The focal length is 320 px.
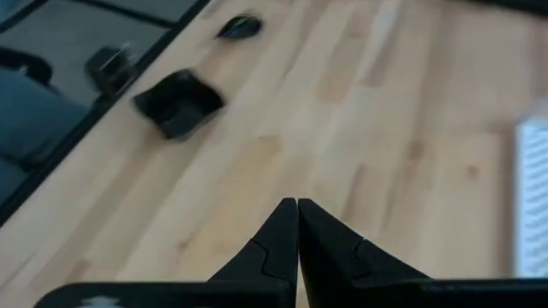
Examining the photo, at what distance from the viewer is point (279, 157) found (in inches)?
15.01

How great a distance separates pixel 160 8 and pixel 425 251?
2.24 m

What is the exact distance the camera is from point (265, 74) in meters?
0.46

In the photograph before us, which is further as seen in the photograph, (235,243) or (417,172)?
(417,172)

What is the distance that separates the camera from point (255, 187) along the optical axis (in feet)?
1.18

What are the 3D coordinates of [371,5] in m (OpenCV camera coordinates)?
(0.167, -0.256, 0.564)

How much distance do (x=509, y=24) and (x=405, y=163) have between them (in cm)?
36.6

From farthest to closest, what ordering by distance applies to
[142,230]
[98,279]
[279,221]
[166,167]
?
[166,167]
[142,230]
[98,279]
[279,221]

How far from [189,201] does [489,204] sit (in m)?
0.33

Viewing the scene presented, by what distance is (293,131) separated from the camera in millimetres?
404

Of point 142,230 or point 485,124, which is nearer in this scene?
point 142,230

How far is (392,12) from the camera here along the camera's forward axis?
1.817ft

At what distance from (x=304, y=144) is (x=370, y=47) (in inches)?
8.46

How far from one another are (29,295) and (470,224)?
17.24 inches

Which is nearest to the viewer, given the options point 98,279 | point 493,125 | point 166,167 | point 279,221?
point 279,221

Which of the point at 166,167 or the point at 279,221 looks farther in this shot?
the point at 166,167

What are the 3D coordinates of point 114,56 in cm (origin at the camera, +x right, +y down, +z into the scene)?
(-19.6, -12.0, 39.8)

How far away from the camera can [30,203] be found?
341 millimetres

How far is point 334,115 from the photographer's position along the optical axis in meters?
0.42

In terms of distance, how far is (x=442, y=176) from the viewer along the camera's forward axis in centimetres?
37.2

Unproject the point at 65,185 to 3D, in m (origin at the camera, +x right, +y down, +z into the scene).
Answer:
(-0.231, 0.035, 0.354)

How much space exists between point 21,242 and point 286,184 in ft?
0.90

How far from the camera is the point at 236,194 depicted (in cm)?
35.3
